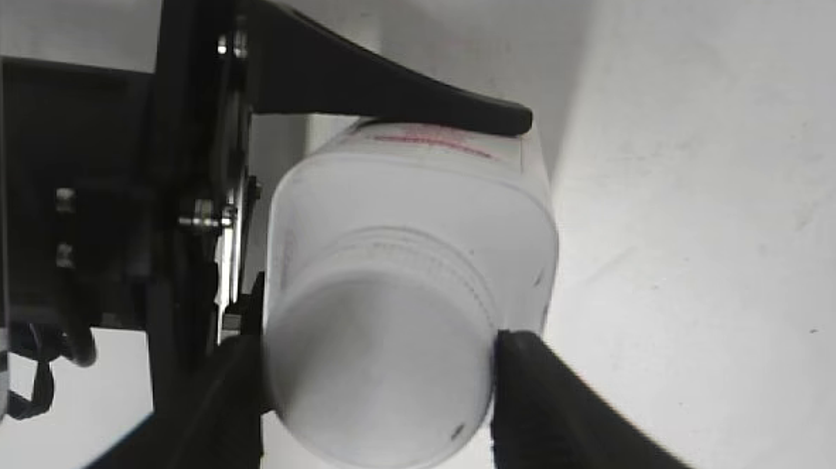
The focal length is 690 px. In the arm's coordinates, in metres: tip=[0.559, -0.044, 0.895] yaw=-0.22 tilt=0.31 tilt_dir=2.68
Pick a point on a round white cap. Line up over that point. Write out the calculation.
Round white cap: pixel (376, 366)
Where the gripper would land: (379, 386)
Gap right in the picture ≈ 0.001 m
Gap up in the picture ≈ 0.006 m
Picture right, in the arm's axes = (cos(yaw), sin(yaw)) = (cos(-0.22), sin(-0.22)) = (0.976, -0.218)
Picture up, in the arm's axes = (-sin(yaw), cos(yaw)) = (0.218, 0.976)
Move = gap right · picture right + gap up · picture up = 0.001 · (0.976, -0.218) + 0.006 · (0.218, 0.976) = (0.002, 0.006) m
New position = tip + move = (0.559, -0.044) + (0.002, 0.006) = (0.561, -0.038) m
Length of the move = √(0.002² + 0.006²) = 0.006 m
Lined up before moving (within 0.02 m)? 0.006 < 0.02, so yes
